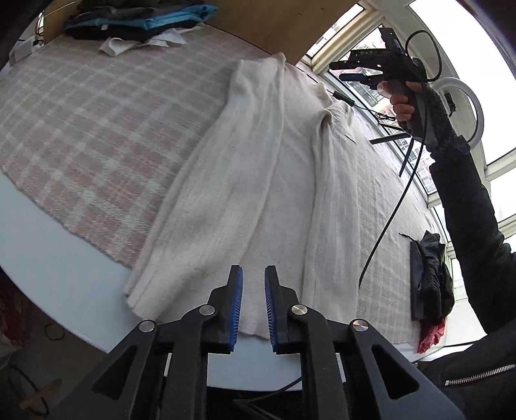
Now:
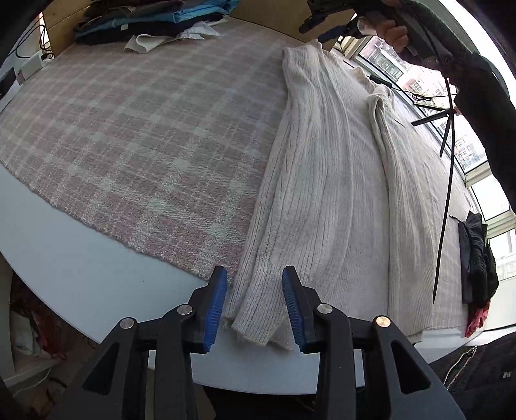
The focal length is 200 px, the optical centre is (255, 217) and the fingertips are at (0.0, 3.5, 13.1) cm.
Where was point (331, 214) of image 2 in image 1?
[234, 217]
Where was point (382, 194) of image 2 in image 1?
[306, 204]
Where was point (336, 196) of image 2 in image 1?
[243, 201]
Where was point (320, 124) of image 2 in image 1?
[246, 133]
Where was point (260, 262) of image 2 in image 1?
[156, 251]
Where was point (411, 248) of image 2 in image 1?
[332, 261]
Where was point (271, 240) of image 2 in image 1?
[168, 234]
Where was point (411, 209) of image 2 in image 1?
[339, 223]
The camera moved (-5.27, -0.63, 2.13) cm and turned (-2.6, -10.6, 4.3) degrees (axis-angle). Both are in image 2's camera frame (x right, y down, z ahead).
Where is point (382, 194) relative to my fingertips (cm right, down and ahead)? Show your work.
In image 1: (306, 204)
Lens distortion: too large to triangulate
Depth by eye ≈ 20.4 cm
Right of the camera ≈ 15.3 cm
Down from the camera ≈ -2.8 cm
Offset = (right, down, depth) − fingertips = (15.3, -2.8, 20.4) − (0.0, 3.5, 13.1) = (15.3, -6.3, 7.3) cm
Between the fingers? no
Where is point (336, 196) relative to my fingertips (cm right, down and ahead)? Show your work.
In image 1: (243, 201)
Lens distortion: too large to triangulate
Depth by eye ≈ 17.4 cm
Right of the camera ≈ 7.5 cm
Down from the camera ≈ -1.9 cm
Offset = (right, down, depth) − fingertips = (7.5, -1.9, 17.4) − (0.0, 3.5, 13.1) = (7.5, -5.4, 4.3) cm
Between the fingers? no
